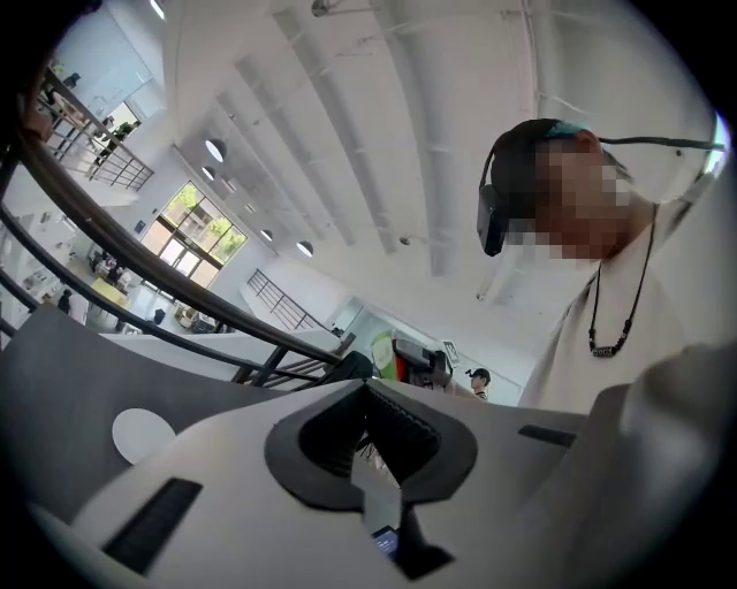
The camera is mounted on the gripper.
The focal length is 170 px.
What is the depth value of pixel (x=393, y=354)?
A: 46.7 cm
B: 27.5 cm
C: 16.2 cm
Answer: B
